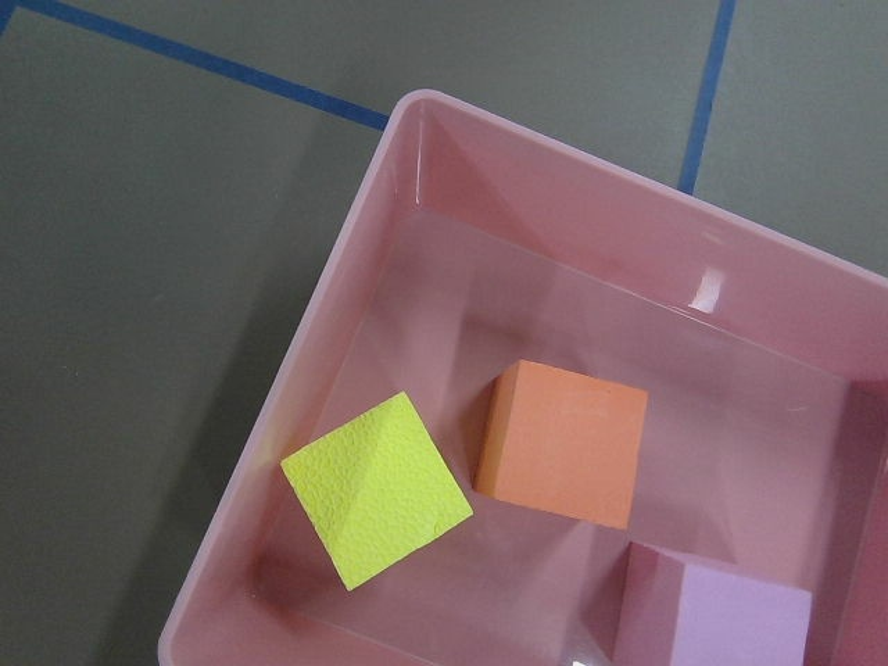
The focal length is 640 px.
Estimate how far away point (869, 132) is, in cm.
40.0
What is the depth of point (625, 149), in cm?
38.2
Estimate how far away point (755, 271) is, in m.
0.303
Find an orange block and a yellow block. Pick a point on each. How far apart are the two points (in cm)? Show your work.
Orange block: at (564, 444), depth ≈ 28.5 cm
Yellow block: at (376, 489), depth ≈ 27.4 cm
Offset in the image plane ≈ 8.4 cm
Depth offset = 28.5 − 27.4 = 1.1 cm
Distance = √(offset in the image plane² + depth offset²) = √(8.4² + 1.1²) = 8.5 cm
